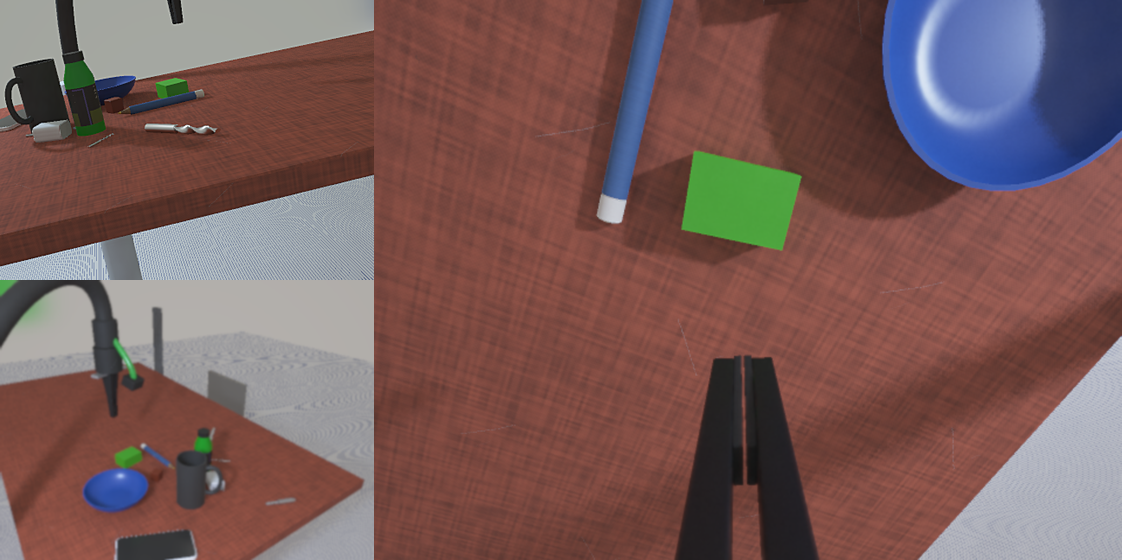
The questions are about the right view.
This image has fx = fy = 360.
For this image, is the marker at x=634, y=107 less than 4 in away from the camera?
no

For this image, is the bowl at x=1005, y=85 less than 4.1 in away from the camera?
no

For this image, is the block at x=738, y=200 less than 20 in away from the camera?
yes

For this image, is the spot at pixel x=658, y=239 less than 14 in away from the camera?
yes

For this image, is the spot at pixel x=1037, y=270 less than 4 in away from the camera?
no

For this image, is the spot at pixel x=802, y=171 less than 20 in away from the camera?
yes

